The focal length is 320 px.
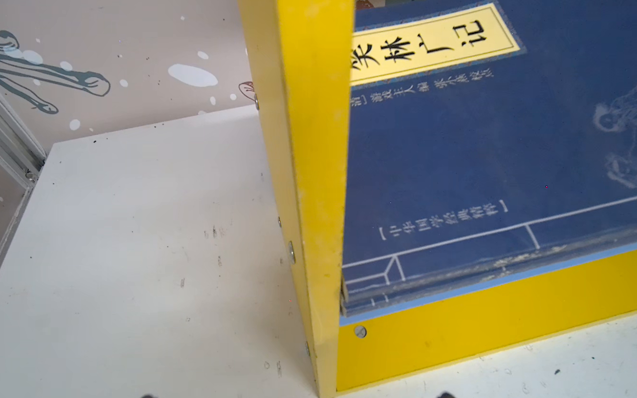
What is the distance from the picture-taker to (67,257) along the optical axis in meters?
0.324

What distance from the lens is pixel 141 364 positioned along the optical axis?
25.3cm

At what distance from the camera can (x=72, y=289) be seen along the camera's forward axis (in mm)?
300

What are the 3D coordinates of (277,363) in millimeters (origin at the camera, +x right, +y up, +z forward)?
(-34, -127, 253)

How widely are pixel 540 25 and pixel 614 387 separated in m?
0.242

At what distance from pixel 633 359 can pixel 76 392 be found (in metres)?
0.437

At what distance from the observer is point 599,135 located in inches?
5.55

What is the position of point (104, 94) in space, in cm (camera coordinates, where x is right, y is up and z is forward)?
(-30.3, 13.6, 44.3)

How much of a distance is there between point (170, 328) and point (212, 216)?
0.122 meters

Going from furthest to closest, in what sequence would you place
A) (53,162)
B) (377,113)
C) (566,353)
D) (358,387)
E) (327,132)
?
(53,162) → (566,353) → (358,387) → (377,113) → (327,132)

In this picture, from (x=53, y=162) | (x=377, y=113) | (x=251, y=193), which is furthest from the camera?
(x=53, y=162)

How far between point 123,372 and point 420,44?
1.006 feet

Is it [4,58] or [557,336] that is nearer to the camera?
[557,336]

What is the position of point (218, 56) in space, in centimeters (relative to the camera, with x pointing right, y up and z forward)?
(-14.1, 18.3, 45.3)

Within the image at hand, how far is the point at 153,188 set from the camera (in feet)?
1.264

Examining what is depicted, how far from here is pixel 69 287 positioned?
0.301 meters

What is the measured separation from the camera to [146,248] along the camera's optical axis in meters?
0.329

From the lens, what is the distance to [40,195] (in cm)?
38.6

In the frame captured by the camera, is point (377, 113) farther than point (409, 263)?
Yes

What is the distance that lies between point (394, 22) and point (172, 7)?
1.143ft

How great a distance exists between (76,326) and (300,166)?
32.4cm

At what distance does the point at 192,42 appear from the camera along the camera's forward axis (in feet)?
1.420

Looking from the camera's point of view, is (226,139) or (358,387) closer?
(358,387)
